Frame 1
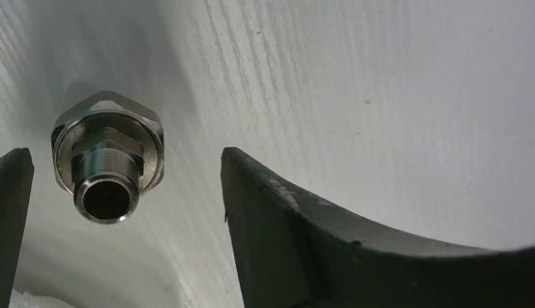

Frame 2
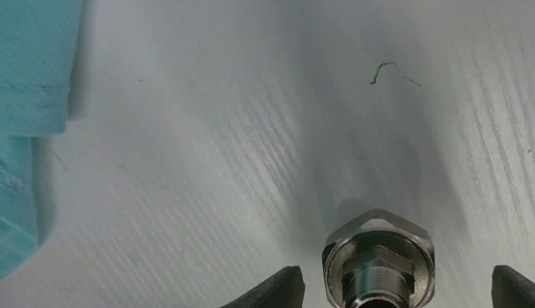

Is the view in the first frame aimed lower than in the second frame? Yes.
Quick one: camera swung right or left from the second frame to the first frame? Right.
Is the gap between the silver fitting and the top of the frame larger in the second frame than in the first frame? Yes.
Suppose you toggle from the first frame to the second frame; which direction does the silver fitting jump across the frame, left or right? Right.
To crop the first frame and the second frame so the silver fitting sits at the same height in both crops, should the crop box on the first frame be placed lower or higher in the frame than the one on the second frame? Higher.
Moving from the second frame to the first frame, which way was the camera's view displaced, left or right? Right.
